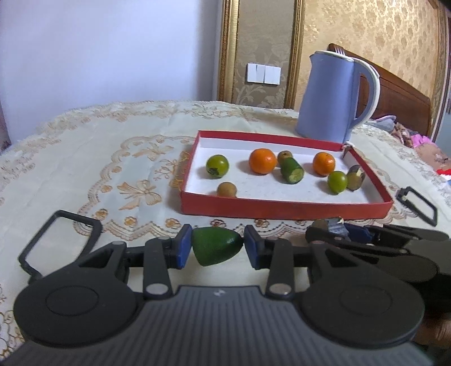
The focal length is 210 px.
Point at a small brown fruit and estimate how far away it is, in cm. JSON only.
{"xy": [226, 189], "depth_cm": 26.2}
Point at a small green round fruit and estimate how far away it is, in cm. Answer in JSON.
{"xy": [216, 165], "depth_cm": 30.4}
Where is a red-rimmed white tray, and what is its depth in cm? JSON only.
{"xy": [281, 205], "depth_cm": 23.6}
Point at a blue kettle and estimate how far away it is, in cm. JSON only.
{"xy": [327, 111], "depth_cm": 43.3}
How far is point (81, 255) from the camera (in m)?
0.177
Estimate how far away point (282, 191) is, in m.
0.304
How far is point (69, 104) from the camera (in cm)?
80.7
